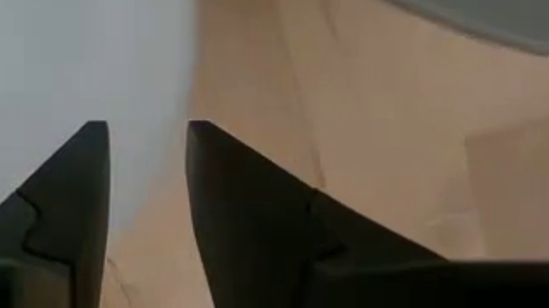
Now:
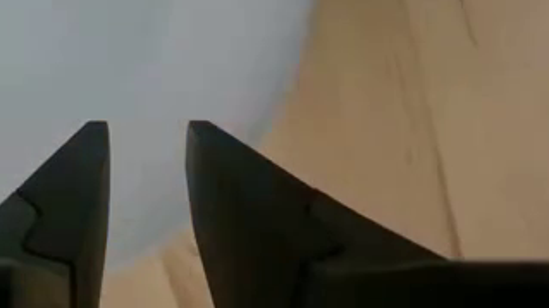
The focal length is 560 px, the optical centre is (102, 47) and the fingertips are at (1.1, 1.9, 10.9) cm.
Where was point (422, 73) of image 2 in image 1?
[299, 85]
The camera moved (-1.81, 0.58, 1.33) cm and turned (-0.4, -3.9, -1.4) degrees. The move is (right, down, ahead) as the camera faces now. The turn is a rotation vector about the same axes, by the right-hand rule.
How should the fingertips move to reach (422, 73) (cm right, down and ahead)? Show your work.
Match in image 1: (299, 85)
Lens distortion: small
Without the rotation = (299, 85) rotated by (0.4, 3.9, 1.4) degrees = (342, 87)
Disparity in x = 342 - 422 = -80 px
Pixels from centre = 342 - 102 = 240 px
Depth = (focal length * move right - pixels from centre * move ahead) / disparity = (560 * (-1.81) - 240 * 1.33) / (-80) = (-1013.6 - 319.2) / (-80) = -1332.8 / (-80) = 16.7 cm
Right of the camera = (x - centre x) * depth / focal length = (422 - 102) * 16.7 / 560 = 9.5 cm
Down from the camera = (y - centre y) * depth / focal length = (73 - 47) * 16.7 / 560 = 0.8 cm
Offset = (right, down, depth) - fingertips = (9.5, 0.8, 16.7) - (1.1, 1.9, 10.9) = (8.4, -1.1, 5.8) cm
If I closed now, would that point be between the fingertips? no
